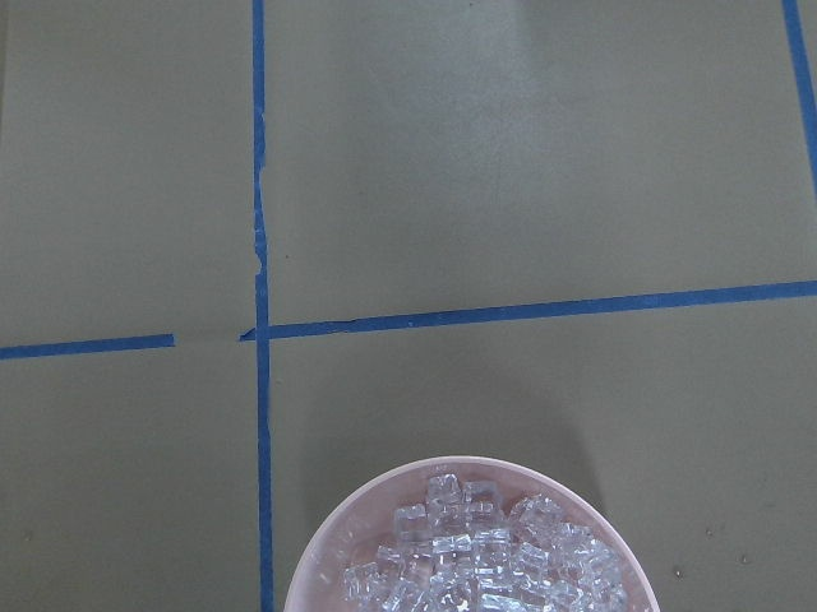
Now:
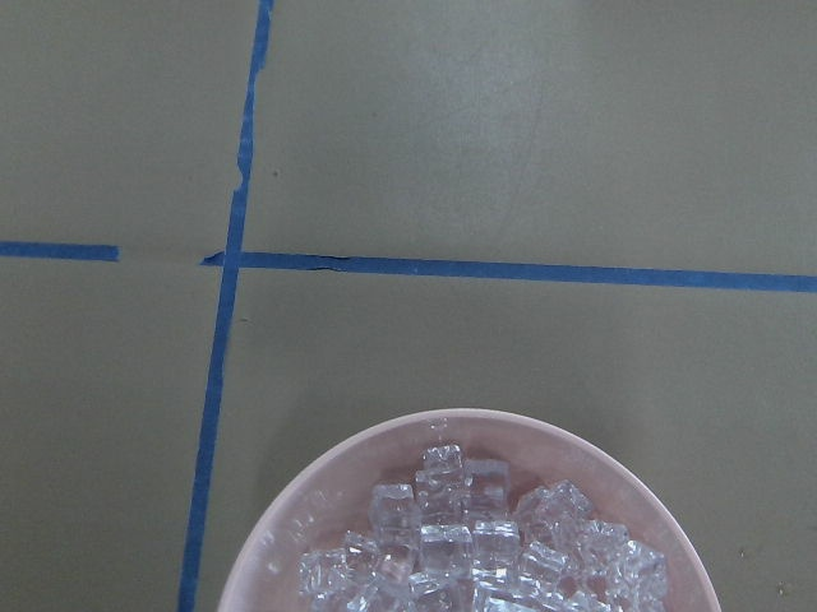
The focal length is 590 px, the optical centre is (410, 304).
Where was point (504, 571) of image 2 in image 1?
[502, 569]
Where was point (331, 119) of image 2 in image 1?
[326, 202]
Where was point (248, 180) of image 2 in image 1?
[266, 265]
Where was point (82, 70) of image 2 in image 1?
[121, 189]
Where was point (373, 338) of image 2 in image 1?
[383, 385]
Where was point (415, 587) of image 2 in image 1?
[434, 586]
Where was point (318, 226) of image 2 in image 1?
[327, 296]
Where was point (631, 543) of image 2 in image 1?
[593, 542]
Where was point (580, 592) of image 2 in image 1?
[562, 580]
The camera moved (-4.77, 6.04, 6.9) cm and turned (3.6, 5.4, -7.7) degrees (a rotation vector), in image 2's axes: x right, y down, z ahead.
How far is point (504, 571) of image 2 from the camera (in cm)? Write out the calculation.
In image 1: (502, 569)
Lens distortion: small
With the camera's turn undone = (502, 569) rotated by (-3.6, -5.4, 7.7) degrees = (408, 619)
Disparity in x = 408 - 504 = -96 px
Pixels from centre = 408 - 410 = -2 px
Depth = (focal length · move right - pixels from centre · move ahead) / disparity = (590 · (-4.77) - (-2) · 6.9) / (-96) = (-2814.3 - (-13.8)) / (-96) = -2800.5 / (-96) = 29.2 cm
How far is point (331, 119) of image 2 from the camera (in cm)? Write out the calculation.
In image 1: (326, 202)
Lens distortion: small
With the camera's turn undone = (326, 202) rotated by (-3.6, -5.4, 7.7) degrees = (282, 224)
Disparity in y = 224 - 119 = 105 px
Pixels from centre = 224 - 304 = -80 px
Depth = (focal length · move down - pixels from centre · move ahead) / disparity = (590 · 6.04 - (-80) · 6.9) / 105 = (3563.6 - (-552)) / 105 = 4115.6 / 105 = 39.2 cm
